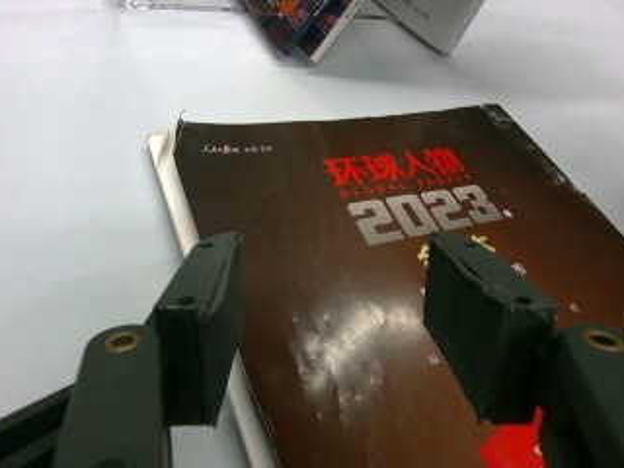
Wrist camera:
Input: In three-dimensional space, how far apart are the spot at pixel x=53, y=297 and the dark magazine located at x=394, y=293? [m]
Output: 0.119 m
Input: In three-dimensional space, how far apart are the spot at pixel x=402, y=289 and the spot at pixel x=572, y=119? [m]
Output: 0.224 m
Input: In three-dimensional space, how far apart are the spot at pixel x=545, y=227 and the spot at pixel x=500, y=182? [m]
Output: 0.032 m
